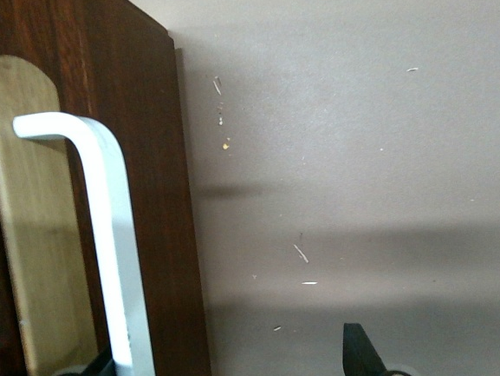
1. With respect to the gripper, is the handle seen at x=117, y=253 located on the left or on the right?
left
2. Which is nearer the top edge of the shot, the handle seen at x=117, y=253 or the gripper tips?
the handle seen at x=117, y=253
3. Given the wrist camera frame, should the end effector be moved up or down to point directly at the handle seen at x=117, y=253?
up
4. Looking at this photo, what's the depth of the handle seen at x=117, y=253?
11.5 cm
